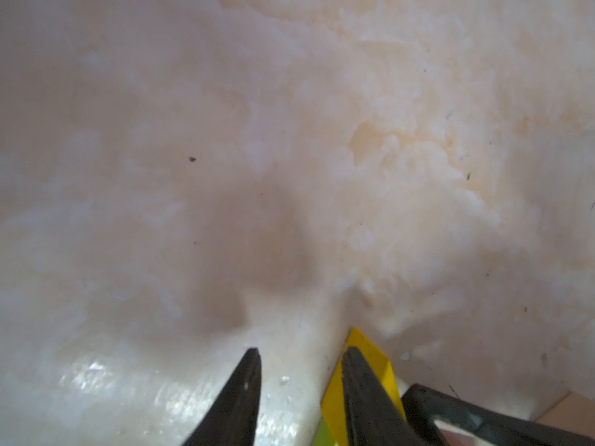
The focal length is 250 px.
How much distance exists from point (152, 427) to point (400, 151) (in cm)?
15.9

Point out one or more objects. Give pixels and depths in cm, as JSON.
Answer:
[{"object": "yellow triangular block", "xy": [384, 362], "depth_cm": 10.4}]

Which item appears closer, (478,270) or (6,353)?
(6,353)

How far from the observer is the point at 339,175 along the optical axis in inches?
4.66

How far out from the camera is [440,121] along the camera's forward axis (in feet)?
0.441

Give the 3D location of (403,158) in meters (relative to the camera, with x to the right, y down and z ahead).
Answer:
(0.055, -0.031, 0.129)

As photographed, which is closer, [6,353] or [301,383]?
[6,353]

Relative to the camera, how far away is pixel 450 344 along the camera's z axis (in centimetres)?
14.9

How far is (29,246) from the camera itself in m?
0.085

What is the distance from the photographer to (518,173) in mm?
156

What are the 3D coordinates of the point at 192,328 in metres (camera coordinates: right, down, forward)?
(-0.043, 0.040, 0.103)

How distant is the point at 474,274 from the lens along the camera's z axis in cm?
15.1

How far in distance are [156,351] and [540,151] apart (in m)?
0.240

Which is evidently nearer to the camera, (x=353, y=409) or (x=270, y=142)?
(x=353, y=409)

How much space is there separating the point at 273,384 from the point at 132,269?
76 mm

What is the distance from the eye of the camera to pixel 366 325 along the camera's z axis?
0.423 ft

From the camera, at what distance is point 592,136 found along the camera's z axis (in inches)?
6.98

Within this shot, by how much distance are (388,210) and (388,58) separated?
0.070m
